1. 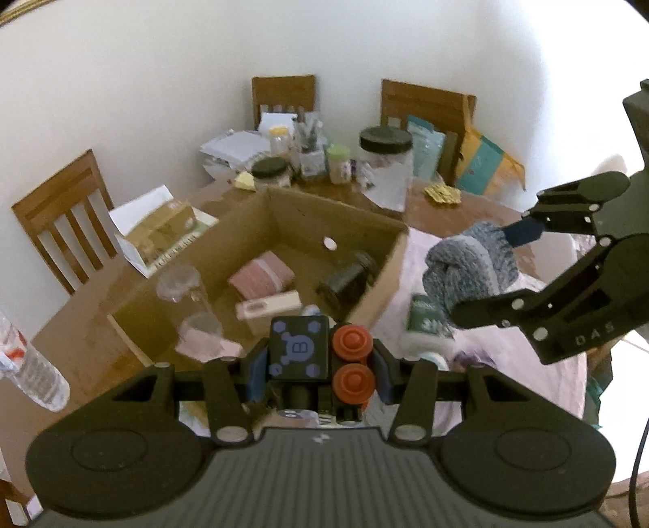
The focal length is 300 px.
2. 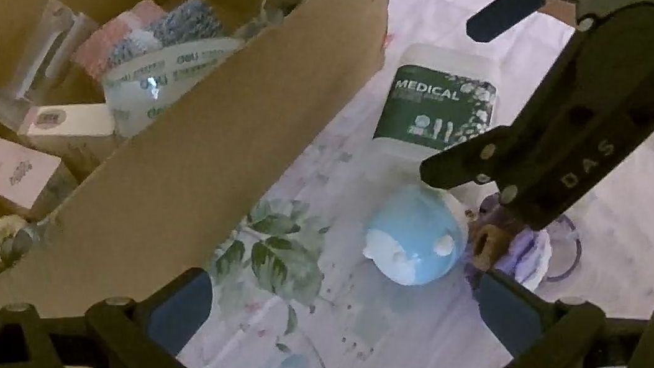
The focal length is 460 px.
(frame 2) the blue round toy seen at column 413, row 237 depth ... 19.9 centimeters
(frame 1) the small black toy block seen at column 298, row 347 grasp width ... 2.9 centimeters
